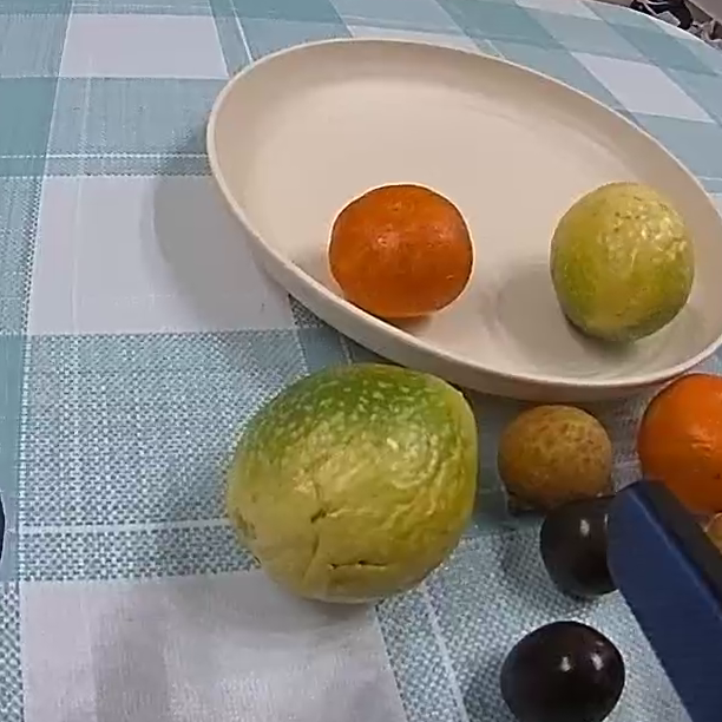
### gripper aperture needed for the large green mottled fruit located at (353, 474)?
0.048 meters

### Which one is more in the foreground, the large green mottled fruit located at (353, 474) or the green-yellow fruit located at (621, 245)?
The large green mottled fruit

